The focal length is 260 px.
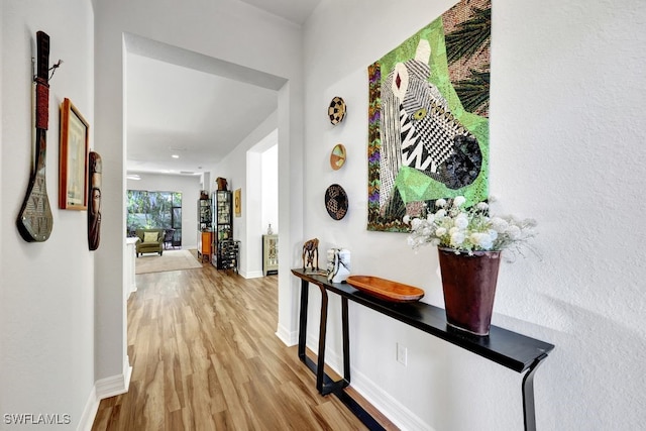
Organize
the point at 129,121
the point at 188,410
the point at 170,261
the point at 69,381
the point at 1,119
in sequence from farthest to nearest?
the point at 170,261 → the point at 129,121 → the point at 188,410 → the point at 69,381 → the point at 1,119

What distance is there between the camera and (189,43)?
205 cm

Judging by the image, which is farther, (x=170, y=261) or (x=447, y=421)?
(x=170, y=261)

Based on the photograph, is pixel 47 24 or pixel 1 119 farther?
pixel 47 24

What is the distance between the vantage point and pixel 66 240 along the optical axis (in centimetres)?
123

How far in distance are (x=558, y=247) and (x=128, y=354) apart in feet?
10.4

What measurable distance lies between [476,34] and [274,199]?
5136mm

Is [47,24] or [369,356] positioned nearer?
[47,24]

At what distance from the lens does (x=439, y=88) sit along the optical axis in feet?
4.31

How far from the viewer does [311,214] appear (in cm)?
245

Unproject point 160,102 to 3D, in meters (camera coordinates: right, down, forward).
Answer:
(-2.27, -1.58, 3.63)

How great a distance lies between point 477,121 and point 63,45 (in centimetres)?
195

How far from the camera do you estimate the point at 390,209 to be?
1577 mm

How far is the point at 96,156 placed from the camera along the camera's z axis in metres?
1.65

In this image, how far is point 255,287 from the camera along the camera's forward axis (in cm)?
461

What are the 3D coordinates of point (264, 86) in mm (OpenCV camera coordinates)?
(-590, -1313, 2635)

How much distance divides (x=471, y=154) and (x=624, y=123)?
0.45 meters

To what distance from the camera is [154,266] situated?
6.24 metres

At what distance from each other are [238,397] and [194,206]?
996cm

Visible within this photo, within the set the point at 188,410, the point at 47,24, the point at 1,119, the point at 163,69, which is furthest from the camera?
the point at 163,69

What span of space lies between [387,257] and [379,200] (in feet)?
1.21

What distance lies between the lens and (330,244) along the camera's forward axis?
217 centimetres

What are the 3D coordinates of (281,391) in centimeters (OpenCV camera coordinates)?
(-30, 125, 185)
